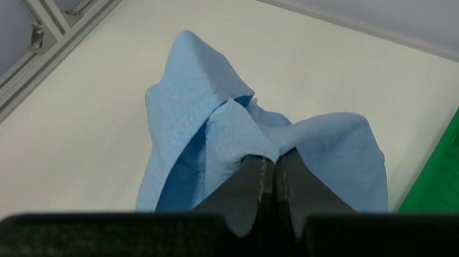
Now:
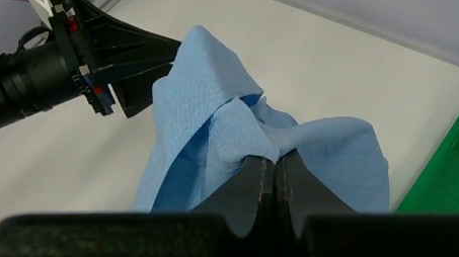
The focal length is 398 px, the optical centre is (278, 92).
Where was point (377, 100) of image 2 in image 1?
[374, 99]
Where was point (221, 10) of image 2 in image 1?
[213, 16]
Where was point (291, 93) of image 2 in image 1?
[287, 96]
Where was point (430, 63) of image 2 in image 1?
[425, 58]
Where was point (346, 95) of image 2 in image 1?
[342, 95]
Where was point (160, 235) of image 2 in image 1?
on the gripper
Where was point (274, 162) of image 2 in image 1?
on the gripper
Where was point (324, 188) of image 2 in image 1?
on the gripper
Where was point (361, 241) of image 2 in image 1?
on the gripper
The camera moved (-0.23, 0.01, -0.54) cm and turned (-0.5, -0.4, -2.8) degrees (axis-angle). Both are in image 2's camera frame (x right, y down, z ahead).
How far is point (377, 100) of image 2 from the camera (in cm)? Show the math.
Same point in image 1: (374, 99)
Lens distortion: small
Without the rotation = (374, 99) rotated by (0.5, 0.4, 2.8) degrees = (377, 100)
Parallax in x = 377 - 377 = 0 px, too small to triangulate
Estimated depth ≈ 70.7 cm
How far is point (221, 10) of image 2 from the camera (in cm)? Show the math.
Same point in image 1: (213, 16)
Lens distortion: small
Without the rotation = (213, 16) rotated by (0.5, 0.4, 2.8) degrees = (220, 9)
Parallax in x = 220 - 221 = -1 px, too small to triangulate
Estimated depth ≈ 84.3 cm
